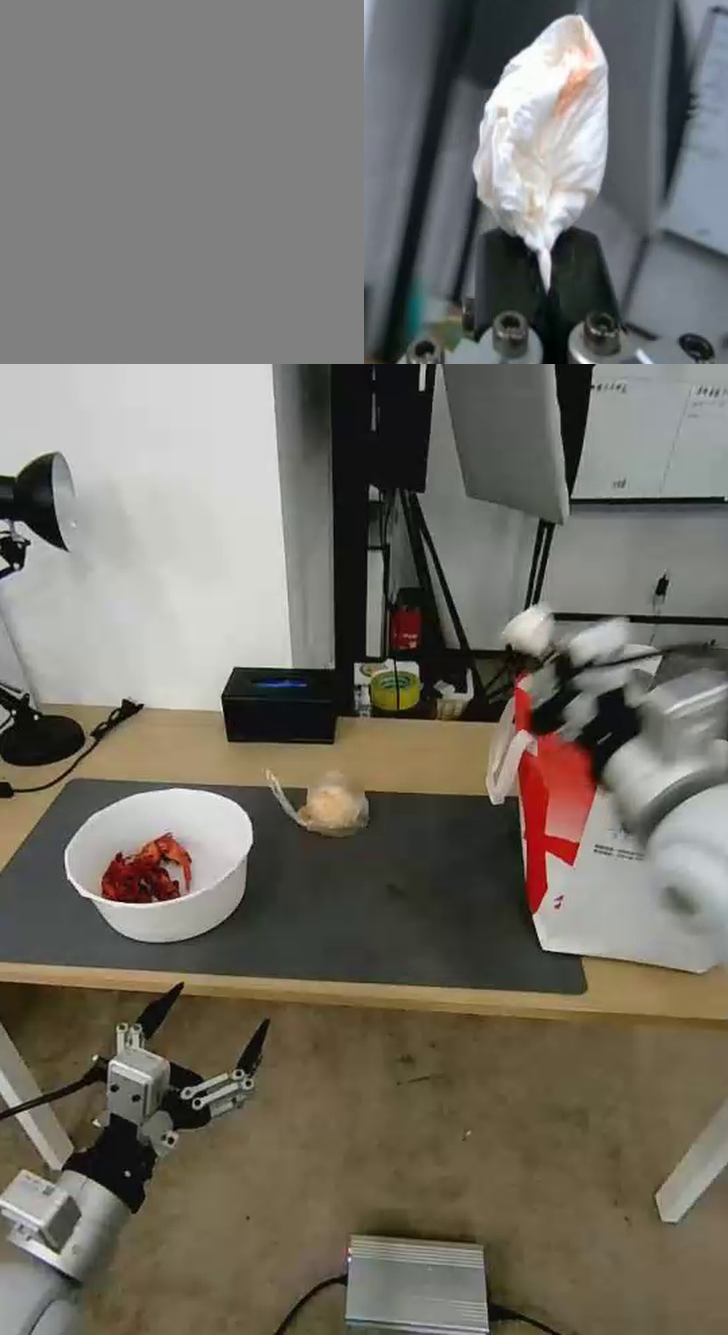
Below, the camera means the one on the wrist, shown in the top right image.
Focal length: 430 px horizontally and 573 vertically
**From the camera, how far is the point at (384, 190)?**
896 millimeters

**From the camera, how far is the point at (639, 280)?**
2939 millimeters

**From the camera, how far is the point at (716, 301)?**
2917 millimeters

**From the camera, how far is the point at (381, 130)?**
820 millimeters

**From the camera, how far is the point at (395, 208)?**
965 millimeters

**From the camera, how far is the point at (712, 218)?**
2674 millimeters

